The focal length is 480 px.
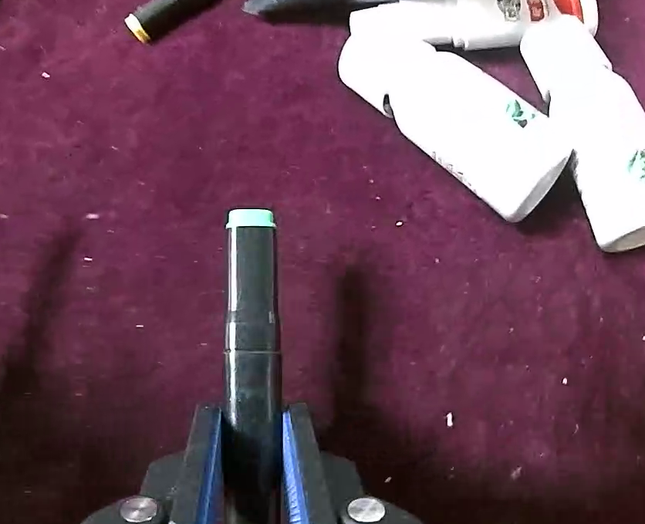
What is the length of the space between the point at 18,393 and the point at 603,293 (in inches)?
9.15

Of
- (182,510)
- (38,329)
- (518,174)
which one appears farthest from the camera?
(38,329)

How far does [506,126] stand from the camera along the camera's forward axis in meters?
0.134

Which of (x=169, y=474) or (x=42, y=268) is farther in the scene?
(x=42, y=268)

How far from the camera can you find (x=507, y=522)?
124mm

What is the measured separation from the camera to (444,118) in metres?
0.139

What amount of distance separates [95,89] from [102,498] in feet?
0.625

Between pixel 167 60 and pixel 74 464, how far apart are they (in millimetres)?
184

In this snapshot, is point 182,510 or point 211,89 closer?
point 182,510

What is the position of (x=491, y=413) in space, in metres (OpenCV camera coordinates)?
(0.053, 0.045, 0.135)

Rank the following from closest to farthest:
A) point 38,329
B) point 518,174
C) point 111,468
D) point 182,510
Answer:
point 182,510
point 518,174
point 111,468
point 38,329

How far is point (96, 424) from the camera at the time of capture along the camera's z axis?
0.161m

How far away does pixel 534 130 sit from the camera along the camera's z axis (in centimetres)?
13.1

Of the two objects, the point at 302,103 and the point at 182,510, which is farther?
the point at 302,103

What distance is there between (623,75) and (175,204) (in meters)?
0.189

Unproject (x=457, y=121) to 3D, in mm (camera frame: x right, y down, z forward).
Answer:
(42, -43, 137)

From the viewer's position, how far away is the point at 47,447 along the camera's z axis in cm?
16.3

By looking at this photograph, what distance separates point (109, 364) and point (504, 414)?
143 millimetres

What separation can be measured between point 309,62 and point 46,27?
188mm

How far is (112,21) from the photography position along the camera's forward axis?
222 mm

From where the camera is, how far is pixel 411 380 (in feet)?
0.469

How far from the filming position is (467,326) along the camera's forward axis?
0.472ft

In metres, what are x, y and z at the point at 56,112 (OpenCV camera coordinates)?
(-0.134, -0.081, 0.211)
